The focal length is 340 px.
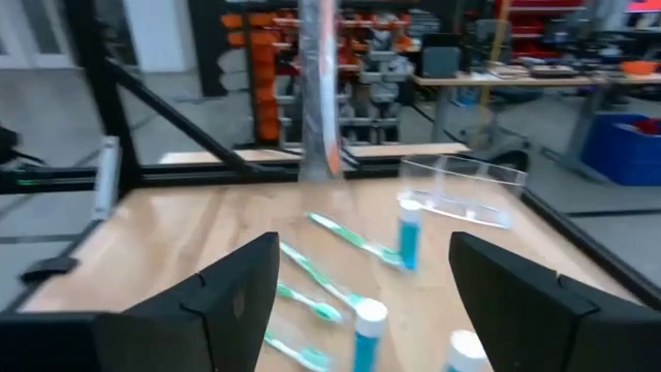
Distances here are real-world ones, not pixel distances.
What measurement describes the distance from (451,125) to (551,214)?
3.210m

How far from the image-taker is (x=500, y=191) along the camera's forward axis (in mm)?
517

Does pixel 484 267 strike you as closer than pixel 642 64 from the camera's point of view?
Yes

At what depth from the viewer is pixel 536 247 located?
0.477 meters

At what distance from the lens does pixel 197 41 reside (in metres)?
3.673

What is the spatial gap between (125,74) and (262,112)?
208.4cm

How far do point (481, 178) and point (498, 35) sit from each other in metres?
2.540

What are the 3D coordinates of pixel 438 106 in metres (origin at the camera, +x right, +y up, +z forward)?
(0.796, 0.604, 2.502)

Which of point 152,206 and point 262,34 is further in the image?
point 262,34

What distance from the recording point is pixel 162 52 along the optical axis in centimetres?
423.5

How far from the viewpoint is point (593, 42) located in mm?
2655

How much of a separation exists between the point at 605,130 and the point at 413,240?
2976mm

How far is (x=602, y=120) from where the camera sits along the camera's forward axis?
2579mm

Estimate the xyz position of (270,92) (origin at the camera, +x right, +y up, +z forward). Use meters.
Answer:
(-0.470, 0.710, 2.496)

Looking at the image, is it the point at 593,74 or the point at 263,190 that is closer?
the point at 263,190

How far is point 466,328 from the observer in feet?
1.165

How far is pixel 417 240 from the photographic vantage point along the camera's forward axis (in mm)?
423

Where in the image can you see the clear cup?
[465, 191]
